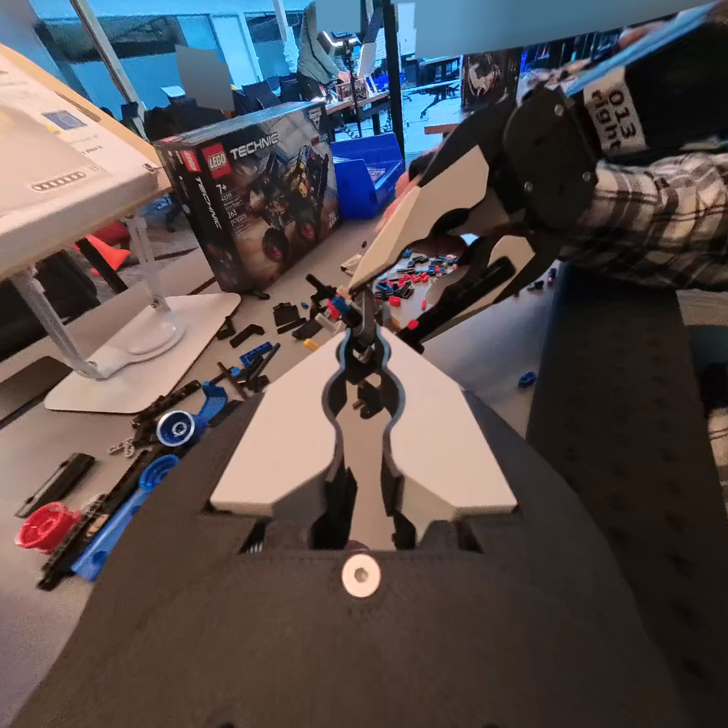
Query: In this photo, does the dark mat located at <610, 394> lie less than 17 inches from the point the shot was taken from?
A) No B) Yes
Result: B)
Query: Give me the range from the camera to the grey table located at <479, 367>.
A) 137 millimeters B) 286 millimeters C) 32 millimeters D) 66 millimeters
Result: B)
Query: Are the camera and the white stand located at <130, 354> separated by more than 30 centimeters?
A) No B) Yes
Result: B)
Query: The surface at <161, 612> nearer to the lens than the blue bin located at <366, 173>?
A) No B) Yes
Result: B)
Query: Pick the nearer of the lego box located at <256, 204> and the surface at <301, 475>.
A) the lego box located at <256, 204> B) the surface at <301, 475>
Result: B)
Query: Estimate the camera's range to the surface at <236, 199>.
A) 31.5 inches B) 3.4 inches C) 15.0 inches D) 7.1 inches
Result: C)
